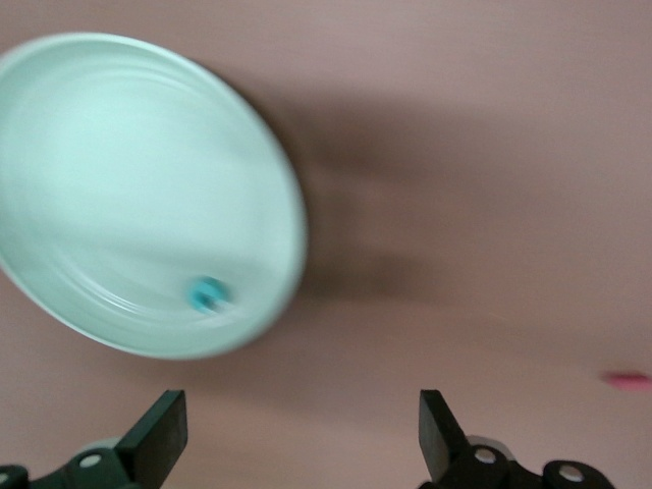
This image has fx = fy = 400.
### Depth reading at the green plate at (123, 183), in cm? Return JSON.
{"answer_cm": 24.5}

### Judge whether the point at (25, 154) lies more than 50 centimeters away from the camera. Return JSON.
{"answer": false}

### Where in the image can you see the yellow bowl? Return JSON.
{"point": null}

